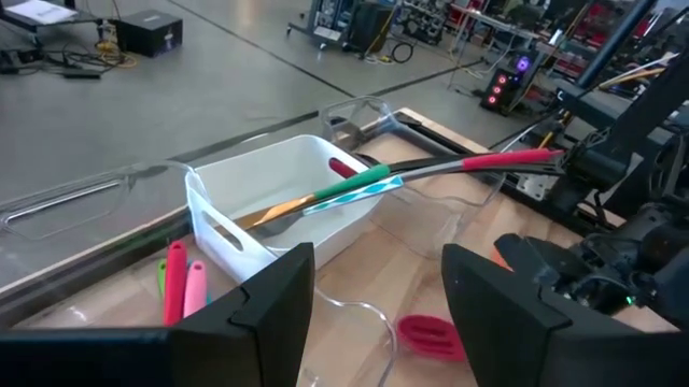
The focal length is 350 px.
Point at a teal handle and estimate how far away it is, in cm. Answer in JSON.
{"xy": [374, 173], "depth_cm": 41.9}
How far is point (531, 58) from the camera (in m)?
3.861
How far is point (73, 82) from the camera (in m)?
2.183
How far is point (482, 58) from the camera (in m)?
5.067
